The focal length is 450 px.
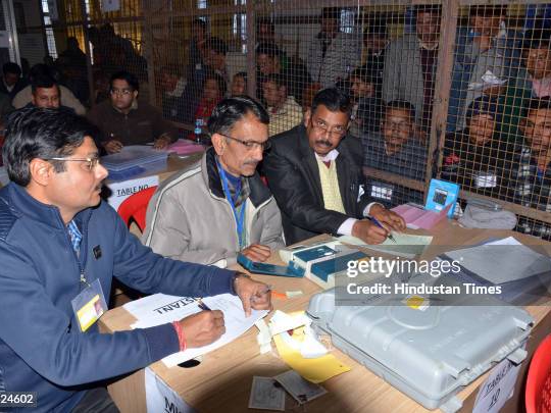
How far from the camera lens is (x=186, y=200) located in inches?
78.5

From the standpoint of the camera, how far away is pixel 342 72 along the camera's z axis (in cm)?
318

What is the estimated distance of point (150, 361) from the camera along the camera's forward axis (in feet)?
4.15

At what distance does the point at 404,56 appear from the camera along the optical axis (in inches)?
115

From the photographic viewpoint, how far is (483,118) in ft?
8.03

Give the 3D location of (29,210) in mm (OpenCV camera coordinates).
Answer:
(-714, 12, 1311)

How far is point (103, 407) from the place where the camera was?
60.8 inches

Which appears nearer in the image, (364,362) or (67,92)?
(364,362)

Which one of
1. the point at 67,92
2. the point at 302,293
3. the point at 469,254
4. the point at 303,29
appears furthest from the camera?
the point at 67,92

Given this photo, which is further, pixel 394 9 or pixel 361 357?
pixel 394 9

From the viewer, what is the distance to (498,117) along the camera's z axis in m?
2.44

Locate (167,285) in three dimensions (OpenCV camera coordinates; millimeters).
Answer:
(-402, 293, 1685)

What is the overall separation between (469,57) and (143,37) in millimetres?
3394

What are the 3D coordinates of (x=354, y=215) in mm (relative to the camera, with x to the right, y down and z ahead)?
(478, 56, 2721)

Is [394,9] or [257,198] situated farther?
[394,9]

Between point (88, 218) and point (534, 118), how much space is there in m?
2.17

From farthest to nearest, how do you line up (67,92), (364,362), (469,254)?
1. (67,92)
2. (469,254)
3. (364,362)

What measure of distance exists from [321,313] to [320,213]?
100 cm

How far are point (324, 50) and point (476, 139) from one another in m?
1.37

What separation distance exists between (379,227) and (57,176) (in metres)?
1.41

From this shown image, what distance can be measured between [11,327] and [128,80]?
3.65 metres

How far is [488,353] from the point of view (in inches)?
46.6

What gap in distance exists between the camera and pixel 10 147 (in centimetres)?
130
